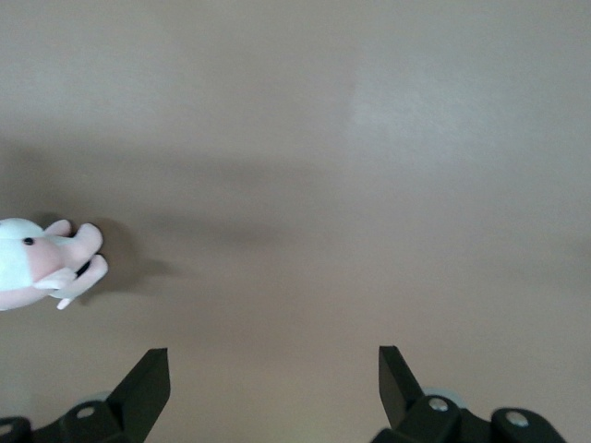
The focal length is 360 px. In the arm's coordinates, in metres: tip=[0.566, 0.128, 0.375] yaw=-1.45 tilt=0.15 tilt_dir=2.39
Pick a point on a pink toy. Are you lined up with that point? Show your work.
Pink toy: pixel (42, 262)
Where the gripper would land: (318, 209)
Error right in the picture: about -0.338 m
Error up in the picture: about -0.046 m
Picture right, in the arm's axes = (cos(yaw), sin(yaw)) = (cos(-1.45), sin(-1.45)) = (0.121, -0.993)
Picture up, in the arm's axes = (-sin(yaw), cos(yaw)) = (0.993, 0.121)
Move = error right * picture right + error up * picture up = -0.338 * (0.121, -0.993) + (-0.046) * (0.993, 0.121) = (-0.087, 0.330) m
Target = tip + move = (0.566, 0.128) + (-0.087, 0.330) = (0.479, 0.458) m
Length of the move = sqrt((-0.087)^2 + 0.330^2) = 0.341 m
Lined up (within 0.02 m)? 0.341 >= 0.02, so no
